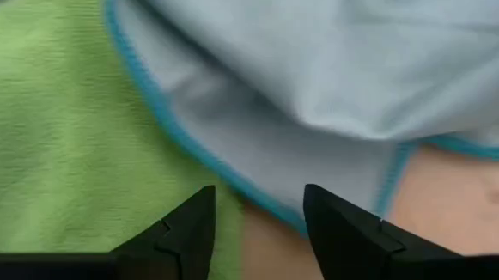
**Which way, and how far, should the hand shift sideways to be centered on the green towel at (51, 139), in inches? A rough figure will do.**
left by 3 inches

